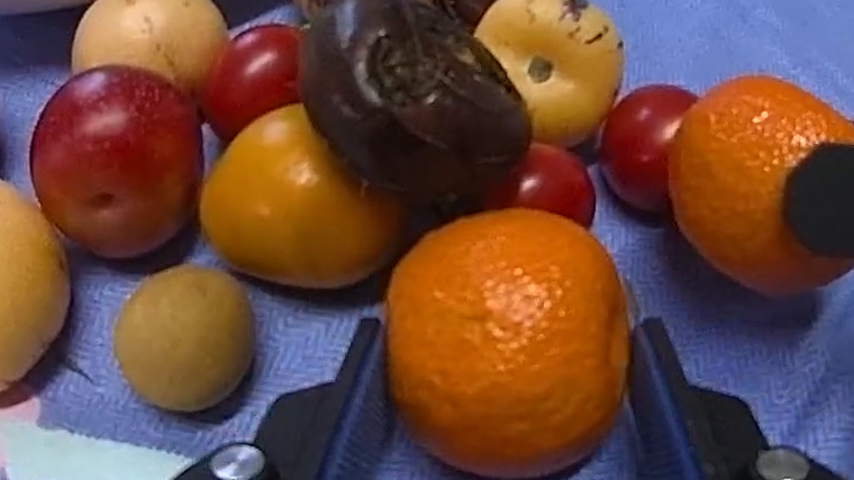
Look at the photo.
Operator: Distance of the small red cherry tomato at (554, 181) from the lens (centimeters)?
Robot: 14.2
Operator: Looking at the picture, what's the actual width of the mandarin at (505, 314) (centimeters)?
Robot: 4.0
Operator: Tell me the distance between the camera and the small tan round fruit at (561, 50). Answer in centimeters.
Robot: 15.9
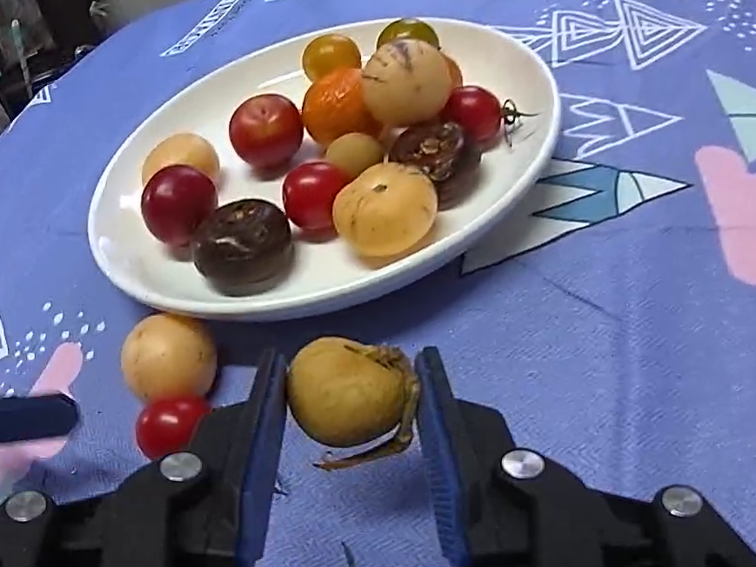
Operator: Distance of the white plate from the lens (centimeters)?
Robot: 24.8
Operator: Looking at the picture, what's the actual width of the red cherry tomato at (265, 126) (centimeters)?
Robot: 4.0
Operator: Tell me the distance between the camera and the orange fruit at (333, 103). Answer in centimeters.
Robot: 26.4
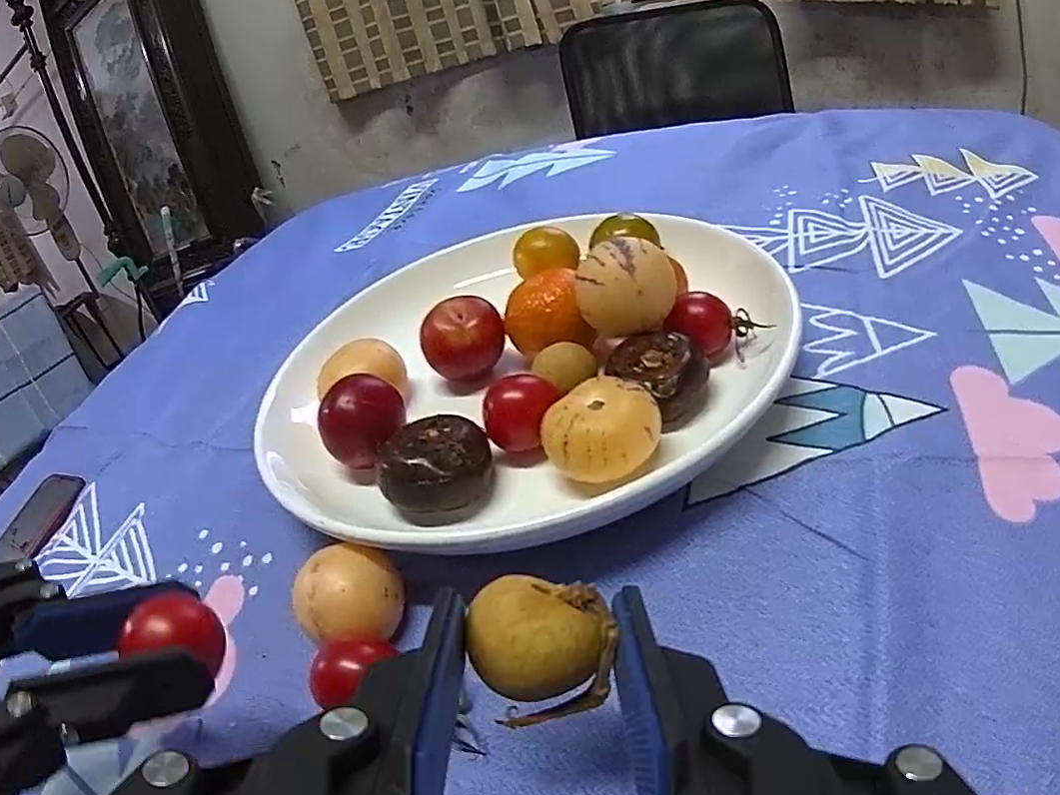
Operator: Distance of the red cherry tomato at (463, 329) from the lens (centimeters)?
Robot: 27.3
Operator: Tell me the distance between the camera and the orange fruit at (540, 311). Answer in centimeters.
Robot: 26.5
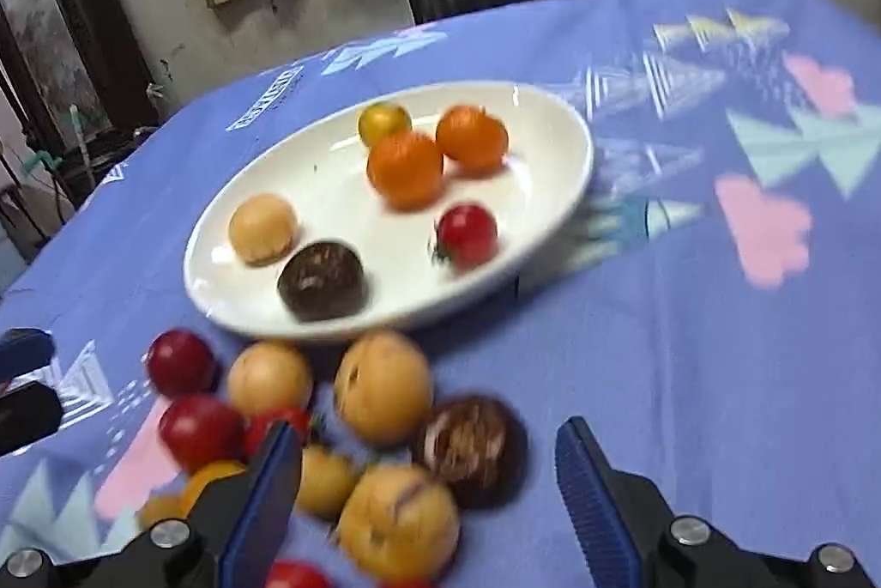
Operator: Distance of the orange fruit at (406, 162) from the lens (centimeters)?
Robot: 29.7
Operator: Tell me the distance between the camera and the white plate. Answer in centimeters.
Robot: 39.4
